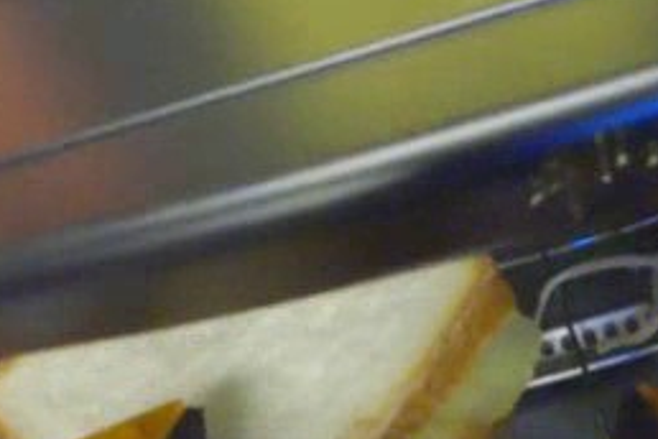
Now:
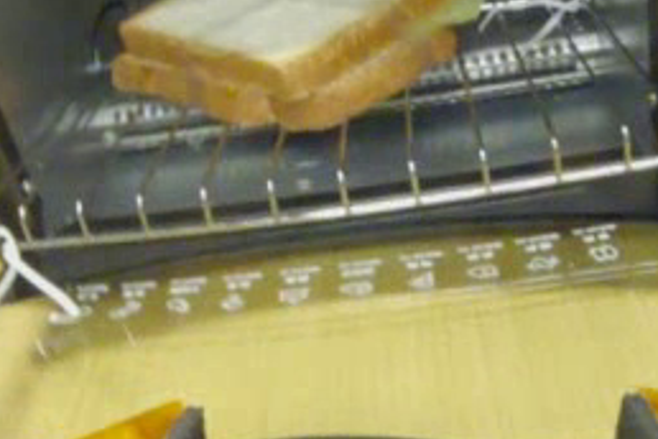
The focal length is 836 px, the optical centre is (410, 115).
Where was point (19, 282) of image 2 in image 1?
out of view
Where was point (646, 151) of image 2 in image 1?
out of view
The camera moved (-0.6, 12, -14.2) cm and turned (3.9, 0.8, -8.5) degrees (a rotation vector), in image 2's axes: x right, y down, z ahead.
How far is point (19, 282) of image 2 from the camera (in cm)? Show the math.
Match in image 1: out of view, so can't triangulate
Estimated depth ≈ 28.9 cm
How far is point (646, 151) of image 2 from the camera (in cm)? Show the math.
Match in image 1: out of view, so can't triangulate
Estimated depth ≈ 27.9 cm
